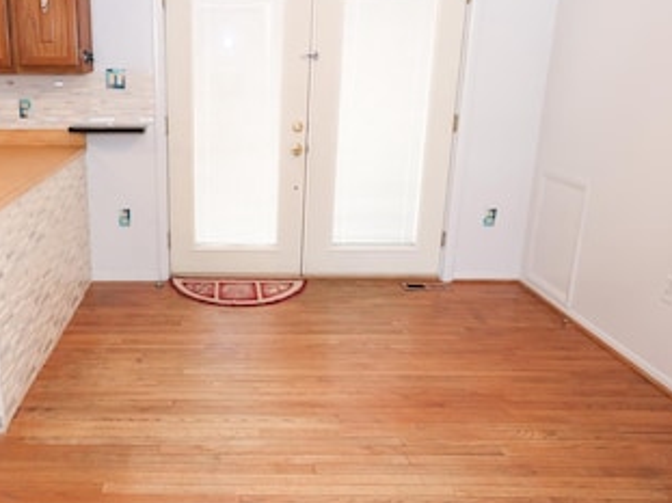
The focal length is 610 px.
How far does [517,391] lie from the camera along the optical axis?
3.09 m

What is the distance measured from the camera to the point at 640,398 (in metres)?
3.16

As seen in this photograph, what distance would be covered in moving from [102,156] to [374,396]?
2360mm

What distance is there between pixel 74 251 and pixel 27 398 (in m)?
1.23

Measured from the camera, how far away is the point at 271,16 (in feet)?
12.7

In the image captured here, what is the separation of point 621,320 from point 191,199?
258 cm

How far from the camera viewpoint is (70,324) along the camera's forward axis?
3.33m

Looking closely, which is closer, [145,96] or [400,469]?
[400,469]

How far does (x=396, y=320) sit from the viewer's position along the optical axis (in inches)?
150

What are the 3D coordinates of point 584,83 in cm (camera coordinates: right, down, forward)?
(136, -96, 389)

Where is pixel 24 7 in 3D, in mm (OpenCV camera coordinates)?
(-1774, -1405, 3201)

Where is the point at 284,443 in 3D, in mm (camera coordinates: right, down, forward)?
(-223, 779, 2467)

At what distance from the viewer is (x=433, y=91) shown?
165 inches

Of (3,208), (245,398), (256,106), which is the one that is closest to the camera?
(3,208)

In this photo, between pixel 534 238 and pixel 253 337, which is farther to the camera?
pixel 534 238

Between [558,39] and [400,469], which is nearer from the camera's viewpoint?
[400,469]

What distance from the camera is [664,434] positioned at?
113 inches

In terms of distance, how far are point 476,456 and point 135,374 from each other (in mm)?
1555

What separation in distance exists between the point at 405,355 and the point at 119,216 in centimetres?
207

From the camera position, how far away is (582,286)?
393cm

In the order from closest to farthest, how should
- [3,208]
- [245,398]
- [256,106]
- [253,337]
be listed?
[3,208] → [245,398] → [253,337] → [256,106]

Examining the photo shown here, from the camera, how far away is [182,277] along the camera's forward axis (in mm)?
4202

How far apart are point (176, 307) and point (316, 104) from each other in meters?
1.61
